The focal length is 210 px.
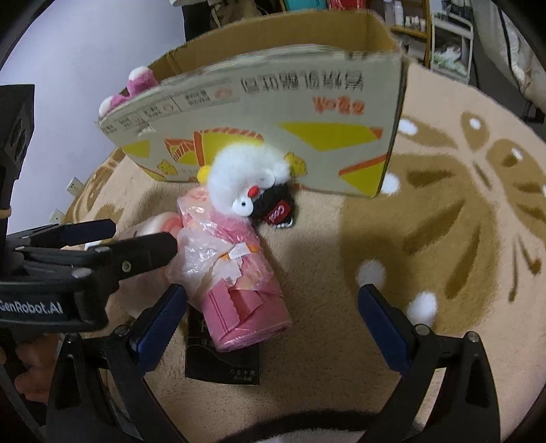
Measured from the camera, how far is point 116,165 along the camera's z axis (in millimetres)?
304

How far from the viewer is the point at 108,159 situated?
0.325 m

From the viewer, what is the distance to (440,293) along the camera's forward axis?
0.335 ft

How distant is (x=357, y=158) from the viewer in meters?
0.115

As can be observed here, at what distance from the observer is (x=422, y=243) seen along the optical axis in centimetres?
12.1

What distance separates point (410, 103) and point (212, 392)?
35.2 centimetres

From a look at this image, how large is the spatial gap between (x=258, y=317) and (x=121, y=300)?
0.100 m

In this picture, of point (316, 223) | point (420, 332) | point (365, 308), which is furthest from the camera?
point (316, 223)

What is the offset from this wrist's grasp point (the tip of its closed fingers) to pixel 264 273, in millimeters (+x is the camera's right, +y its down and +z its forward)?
(-5, -11, -15)

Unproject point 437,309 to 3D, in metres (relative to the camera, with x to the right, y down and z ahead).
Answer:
(0.109, 0.055, 0.098)

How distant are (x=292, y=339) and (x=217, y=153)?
0.457 ft

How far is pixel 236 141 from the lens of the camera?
12.9 cm

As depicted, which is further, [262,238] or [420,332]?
[262,238]

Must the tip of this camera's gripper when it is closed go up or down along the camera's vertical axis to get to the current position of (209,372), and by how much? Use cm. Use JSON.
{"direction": "down", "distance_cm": 5.0}

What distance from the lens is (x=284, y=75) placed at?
76 mm

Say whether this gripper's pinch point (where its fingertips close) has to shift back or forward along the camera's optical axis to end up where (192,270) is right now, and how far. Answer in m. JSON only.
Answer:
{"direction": "back", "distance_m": 0.020}

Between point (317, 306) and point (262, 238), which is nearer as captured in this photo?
point (317, 306)

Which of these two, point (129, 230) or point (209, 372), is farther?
point (129, 230)

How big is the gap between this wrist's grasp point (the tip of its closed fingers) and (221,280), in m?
0.038

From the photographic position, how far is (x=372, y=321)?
85 millimetres

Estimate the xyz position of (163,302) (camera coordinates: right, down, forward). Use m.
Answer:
(-0.051, 0.036, 0.084)

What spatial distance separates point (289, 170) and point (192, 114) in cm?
7.3

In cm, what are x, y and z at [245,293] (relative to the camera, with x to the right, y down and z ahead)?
(-1.4, 3.4, 10.1)

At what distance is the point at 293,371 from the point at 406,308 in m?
0.081

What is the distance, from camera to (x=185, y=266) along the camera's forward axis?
0.111 metres

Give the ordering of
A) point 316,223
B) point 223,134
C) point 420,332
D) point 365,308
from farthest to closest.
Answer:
point 316,223 → point 223,134 → point 365,308 → point 420,332

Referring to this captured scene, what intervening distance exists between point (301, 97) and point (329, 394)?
0.166 m
